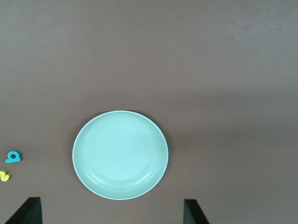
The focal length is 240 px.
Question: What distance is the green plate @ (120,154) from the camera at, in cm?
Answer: 52 centimetres from the camera.

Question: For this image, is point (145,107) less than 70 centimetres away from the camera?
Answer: yep

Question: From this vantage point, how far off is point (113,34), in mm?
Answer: Looks like 464 millimetres.

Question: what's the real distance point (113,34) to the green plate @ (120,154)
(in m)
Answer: Around 0.25 metres, point to point.

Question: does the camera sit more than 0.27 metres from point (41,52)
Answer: yep

